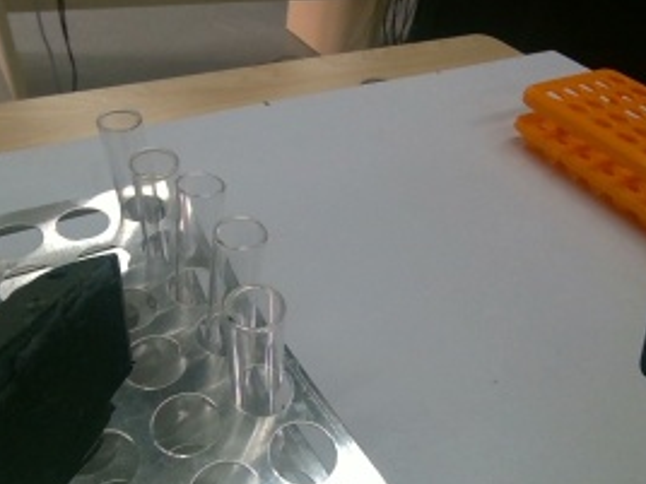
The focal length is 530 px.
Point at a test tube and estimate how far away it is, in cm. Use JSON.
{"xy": [155, 160], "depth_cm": 16.5}
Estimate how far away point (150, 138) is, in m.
0.369
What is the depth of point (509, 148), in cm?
43.6
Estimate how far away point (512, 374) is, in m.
0.266
